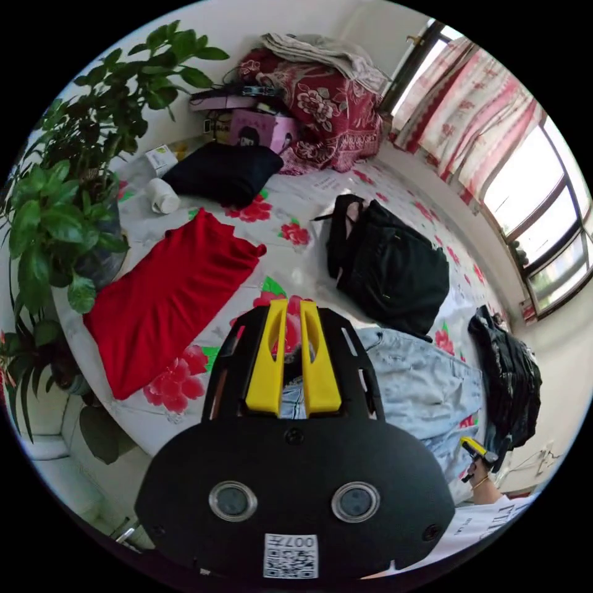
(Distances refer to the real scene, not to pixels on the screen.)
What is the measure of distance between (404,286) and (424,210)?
105.7 cm

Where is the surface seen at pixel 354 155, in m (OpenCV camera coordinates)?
(0.333, -0.882, 0.804)

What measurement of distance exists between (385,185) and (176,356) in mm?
1291

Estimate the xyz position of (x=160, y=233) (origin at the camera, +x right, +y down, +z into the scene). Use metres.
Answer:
(-0.324, -0.157, 0.311)

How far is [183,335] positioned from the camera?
0.25 meters

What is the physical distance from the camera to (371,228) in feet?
1.16

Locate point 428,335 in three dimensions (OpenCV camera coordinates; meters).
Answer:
(0.405, 0.105, 0.448)

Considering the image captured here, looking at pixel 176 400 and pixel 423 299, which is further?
pixel 423 299

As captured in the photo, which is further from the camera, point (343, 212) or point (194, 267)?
point (343, 212)

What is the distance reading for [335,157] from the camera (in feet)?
2.07

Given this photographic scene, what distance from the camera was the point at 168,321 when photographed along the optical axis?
23.8 cm

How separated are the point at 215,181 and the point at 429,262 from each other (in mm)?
596

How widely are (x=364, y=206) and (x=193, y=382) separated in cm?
53.7

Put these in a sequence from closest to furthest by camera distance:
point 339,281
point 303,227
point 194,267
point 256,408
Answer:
point 256,408
point 194,267
point 339,281
point 303,227

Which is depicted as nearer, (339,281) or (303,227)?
(339,281)

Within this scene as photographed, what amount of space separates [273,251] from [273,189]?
26.5 cm

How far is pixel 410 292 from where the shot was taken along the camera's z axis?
0.37 metres

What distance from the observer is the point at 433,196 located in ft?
3.46

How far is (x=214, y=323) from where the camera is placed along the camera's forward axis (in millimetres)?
283

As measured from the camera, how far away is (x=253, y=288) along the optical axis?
332mm

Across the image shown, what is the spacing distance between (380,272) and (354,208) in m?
0.19

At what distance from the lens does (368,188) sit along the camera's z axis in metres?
0.76

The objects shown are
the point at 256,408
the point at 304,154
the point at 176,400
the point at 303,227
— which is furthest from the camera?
the point at 304,154
